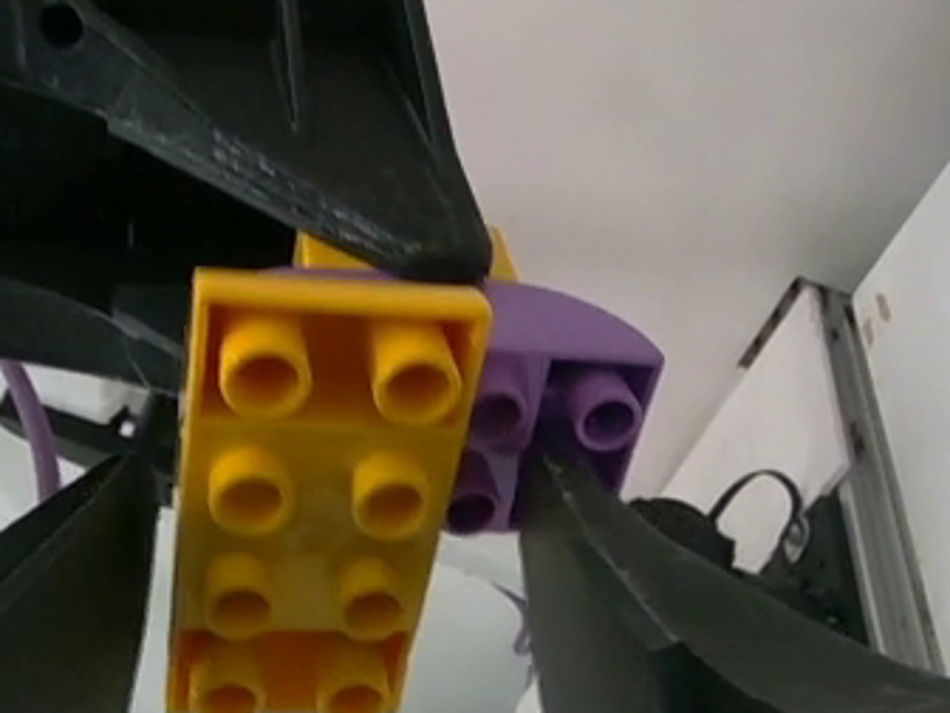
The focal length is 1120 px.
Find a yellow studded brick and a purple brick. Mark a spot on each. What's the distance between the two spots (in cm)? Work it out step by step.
Yellow studded brick: at (318, 488), depth ≈ 13.3 cm
Purple brick: at (555, 403), depth ≈ 14.9 cm
Gap across the image ≈ 3.2 cm
Depth gap = 14.9 − 13.3 = 1.6 cm
Total distance = √(gap across the image² + depth gap²) = √(3.2² + 1.6²) = 3.6 cm
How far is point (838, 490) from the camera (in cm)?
67.0
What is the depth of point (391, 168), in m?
0.172
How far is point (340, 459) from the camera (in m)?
0.131
